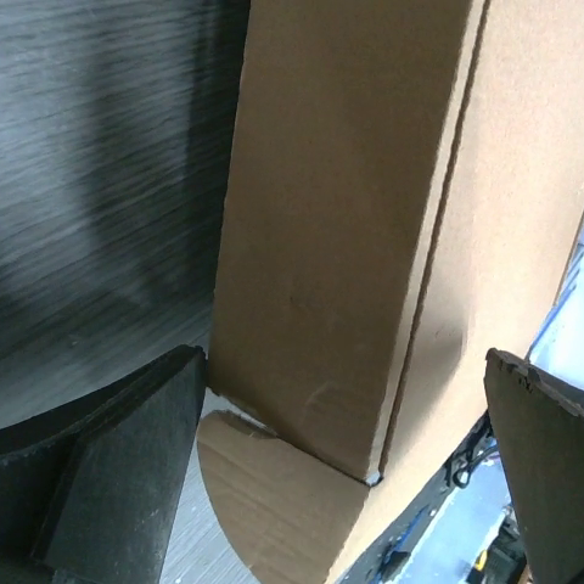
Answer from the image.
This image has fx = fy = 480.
Question: how far from the box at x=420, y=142 are the gripper tips right now
Answer: about 0.073 m

